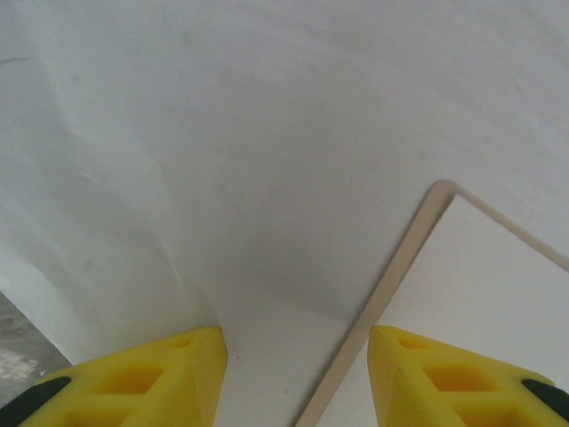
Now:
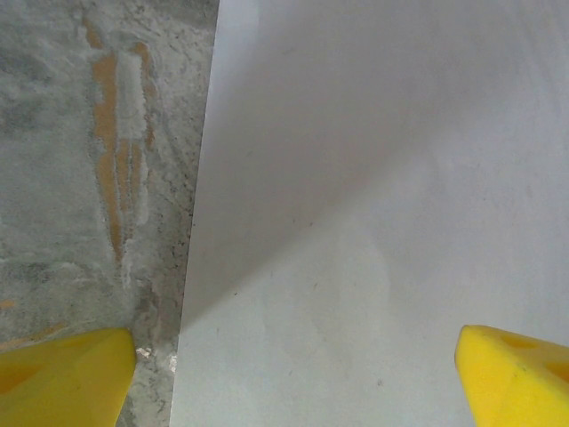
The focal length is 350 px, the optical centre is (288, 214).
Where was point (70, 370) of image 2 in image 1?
on the gripper
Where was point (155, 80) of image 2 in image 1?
out of view
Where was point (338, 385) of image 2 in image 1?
out of view
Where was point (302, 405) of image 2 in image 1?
out of view
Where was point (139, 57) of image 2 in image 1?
out of view
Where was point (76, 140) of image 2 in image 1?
out of view
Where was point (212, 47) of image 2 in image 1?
out of view
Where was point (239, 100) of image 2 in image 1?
out of view
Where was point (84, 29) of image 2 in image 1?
out of view
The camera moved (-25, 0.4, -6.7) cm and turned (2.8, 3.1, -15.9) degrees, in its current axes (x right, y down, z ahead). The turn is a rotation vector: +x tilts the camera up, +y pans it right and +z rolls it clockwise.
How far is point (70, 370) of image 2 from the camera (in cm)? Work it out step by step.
Same point in image 1: it moves with the camera, so can't triangulate
Depth ≈ 6.9 cm
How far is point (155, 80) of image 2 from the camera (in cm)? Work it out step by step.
Same point in image 1: out of view, so can't triangulate
Depth ≈ 8.3 cm
